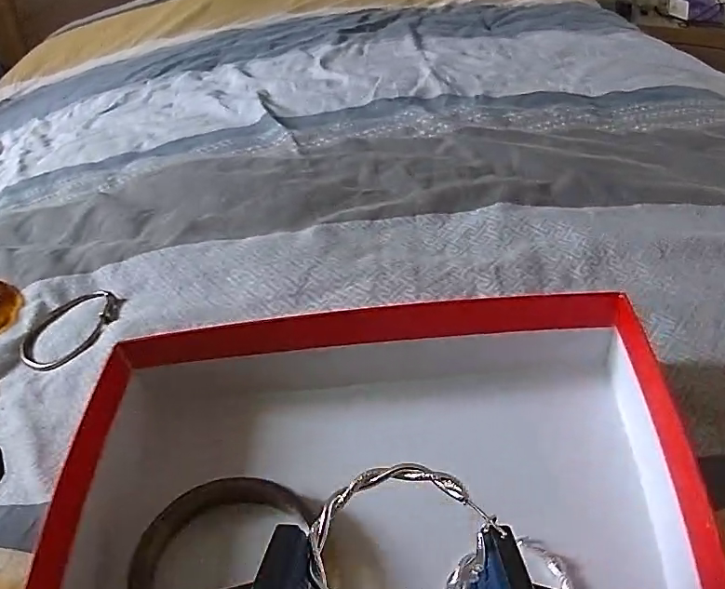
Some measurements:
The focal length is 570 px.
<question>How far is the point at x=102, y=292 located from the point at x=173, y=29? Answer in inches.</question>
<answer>43.3 in</answer>
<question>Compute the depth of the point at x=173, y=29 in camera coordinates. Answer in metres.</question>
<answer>1.192 m</answer>
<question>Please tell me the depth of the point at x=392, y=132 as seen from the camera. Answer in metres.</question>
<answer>0.461 m</answer>
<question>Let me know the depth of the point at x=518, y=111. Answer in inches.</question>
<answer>19.0 in</answer>
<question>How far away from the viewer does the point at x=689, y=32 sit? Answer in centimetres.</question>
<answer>126.6 cm</answer>
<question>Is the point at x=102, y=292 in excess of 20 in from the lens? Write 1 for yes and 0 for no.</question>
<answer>0</answer>
